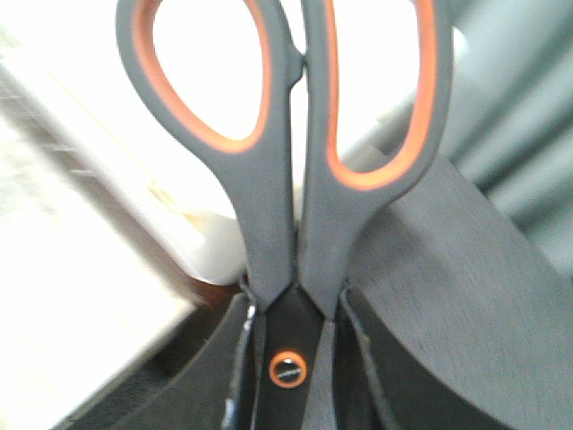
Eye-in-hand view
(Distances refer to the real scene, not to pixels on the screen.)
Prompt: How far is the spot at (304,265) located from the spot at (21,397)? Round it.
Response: 9 inches

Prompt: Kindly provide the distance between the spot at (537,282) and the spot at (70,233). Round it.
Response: 23 inches

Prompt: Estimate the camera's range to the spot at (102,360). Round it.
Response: 11 inches

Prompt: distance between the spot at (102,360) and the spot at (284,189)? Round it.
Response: 9 inches

